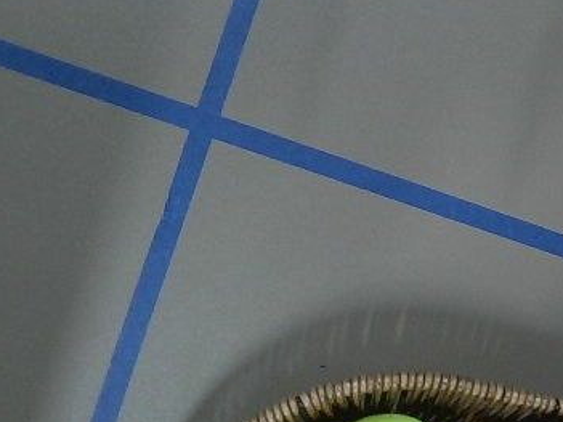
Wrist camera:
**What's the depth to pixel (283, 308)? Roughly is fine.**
320 mm

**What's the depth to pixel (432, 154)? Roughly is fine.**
317 mm

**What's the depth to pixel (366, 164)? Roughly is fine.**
316 mm

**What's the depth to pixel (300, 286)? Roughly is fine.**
320 mm

